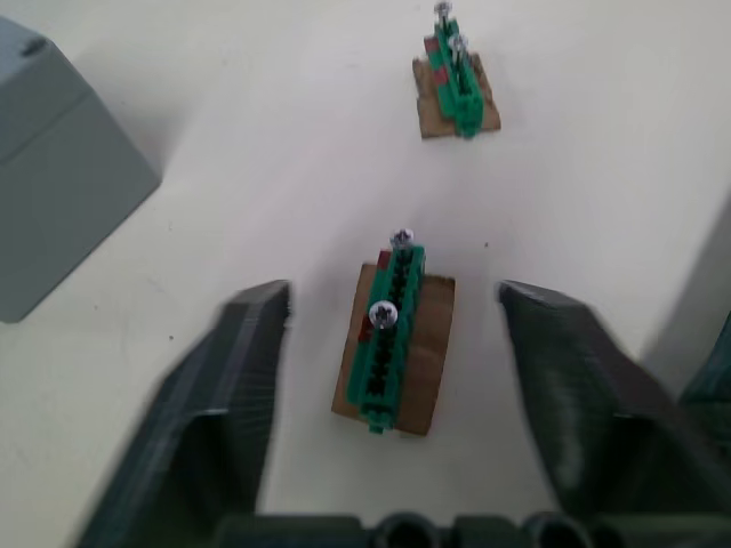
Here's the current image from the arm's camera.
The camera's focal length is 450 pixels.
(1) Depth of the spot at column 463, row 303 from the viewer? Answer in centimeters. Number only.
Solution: 12.0
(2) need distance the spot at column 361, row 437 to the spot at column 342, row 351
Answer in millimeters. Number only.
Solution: 23
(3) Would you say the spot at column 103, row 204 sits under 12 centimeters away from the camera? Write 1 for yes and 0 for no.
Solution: 0
